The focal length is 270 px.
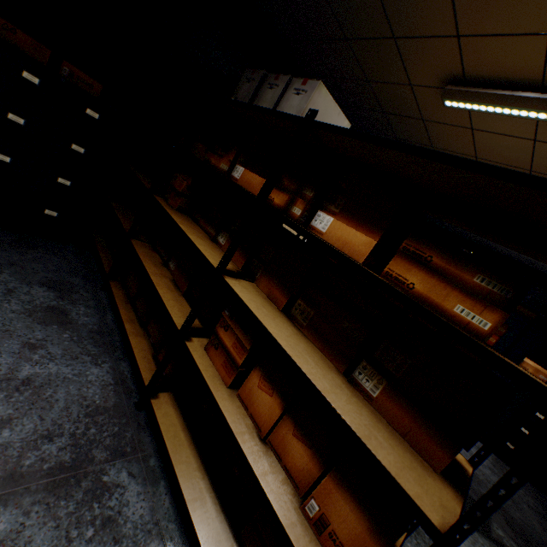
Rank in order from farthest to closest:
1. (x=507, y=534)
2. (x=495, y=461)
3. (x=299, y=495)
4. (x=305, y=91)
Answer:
(x=495, y=461) → (x=507, y=534) → (x=305, y=91) → (x=299, y=495)

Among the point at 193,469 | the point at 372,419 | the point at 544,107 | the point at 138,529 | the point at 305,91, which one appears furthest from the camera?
the point at 544,107

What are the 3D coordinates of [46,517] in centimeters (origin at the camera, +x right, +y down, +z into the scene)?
(-83, 89, 100)

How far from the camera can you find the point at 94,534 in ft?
3.39

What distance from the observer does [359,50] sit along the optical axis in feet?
8.15

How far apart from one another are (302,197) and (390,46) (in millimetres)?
1817

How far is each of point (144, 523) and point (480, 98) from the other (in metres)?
3.27

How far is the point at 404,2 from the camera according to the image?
1818 mm

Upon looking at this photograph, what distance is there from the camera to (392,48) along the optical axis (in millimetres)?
2230

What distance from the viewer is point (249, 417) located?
123 cm

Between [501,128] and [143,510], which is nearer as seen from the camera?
[143,510]

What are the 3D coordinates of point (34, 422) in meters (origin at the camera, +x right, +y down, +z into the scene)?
(-1.08, 0.67, 1.24)

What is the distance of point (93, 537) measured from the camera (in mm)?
1025

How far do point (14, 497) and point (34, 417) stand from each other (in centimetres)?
34

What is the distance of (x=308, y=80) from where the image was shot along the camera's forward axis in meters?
1.54

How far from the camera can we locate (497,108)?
2.01 metres

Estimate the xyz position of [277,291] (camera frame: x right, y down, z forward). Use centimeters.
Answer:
(2, 10, 145)

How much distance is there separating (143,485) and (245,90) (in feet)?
7.68

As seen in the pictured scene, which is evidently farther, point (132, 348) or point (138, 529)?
point (132, 348)

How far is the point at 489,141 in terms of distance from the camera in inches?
101

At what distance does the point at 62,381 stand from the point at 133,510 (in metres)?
0.76

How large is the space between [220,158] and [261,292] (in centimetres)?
118

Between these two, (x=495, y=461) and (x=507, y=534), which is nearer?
(x=507, y=534)
